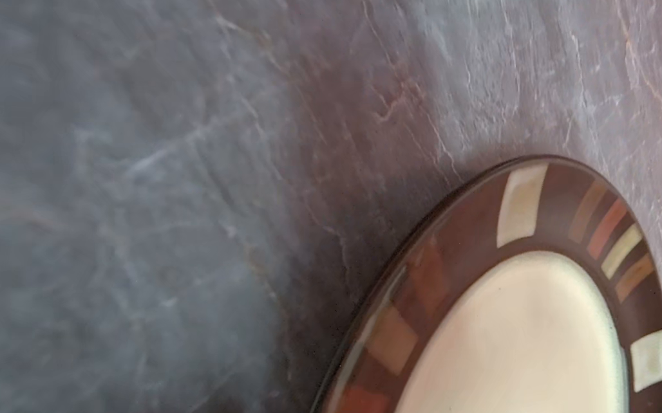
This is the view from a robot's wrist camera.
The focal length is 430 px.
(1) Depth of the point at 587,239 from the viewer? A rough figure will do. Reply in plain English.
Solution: The camera's distance to the point at 587,239 comes out to 16 cm.
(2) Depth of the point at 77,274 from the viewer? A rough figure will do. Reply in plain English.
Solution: The camera's distance to the point at 77,274 comes out to 10 cm.
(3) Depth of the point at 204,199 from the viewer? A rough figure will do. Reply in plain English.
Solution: The camera's distance to the point at 204,199 comes out to 11 cm.
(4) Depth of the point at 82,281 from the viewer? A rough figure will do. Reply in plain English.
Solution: The camera's distance to the point at 82,281 comes out to 10 cm.
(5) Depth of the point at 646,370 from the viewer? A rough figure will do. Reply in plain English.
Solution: The camera's distance to the point at 646,370 comes out to 19 cm.
